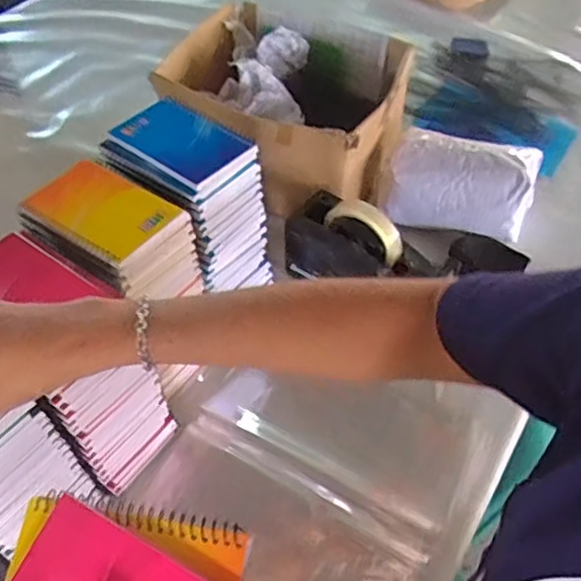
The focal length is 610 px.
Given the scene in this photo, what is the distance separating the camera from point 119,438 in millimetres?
559

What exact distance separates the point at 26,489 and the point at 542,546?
38.9 centimetres

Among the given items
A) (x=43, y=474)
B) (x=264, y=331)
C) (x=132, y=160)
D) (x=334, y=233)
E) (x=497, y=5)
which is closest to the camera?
(x=264, y=331)

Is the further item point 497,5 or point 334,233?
point 497,5

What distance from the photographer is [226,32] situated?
2.869 ft

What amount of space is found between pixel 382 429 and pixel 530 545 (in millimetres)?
339

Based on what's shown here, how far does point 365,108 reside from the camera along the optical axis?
880 millimetres

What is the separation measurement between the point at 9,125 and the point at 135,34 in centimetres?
33.1

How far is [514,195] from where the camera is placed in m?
0.711

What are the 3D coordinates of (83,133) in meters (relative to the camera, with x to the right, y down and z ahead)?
(-0.319, -0.242, 0.944)

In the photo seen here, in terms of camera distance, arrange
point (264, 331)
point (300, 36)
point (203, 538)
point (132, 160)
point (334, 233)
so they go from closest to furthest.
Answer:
point (203, 538) → point (264, 331) → point (132, 160) → point (334, 233) → point (300, 36)

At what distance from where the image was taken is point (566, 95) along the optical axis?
3.267ft

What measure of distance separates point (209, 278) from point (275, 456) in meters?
0.190

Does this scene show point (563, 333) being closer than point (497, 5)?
Yes

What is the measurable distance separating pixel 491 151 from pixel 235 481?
1.587 feet

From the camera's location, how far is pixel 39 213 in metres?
0.537

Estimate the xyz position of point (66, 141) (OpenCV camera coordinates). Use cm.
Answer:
(-34.3, -22.7, 93.8)

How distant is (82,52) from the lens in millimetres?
1130

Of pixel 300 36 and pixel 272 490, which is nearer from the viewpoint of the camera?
pixel 272 490

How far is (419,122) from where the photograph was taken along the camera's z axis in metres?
0.947

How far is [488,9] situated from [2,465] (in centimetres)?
111.7

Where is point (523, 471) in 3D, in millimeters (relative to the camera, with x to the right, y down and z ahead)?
(220, 171, 578)

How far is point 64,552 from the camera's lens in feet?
1.090
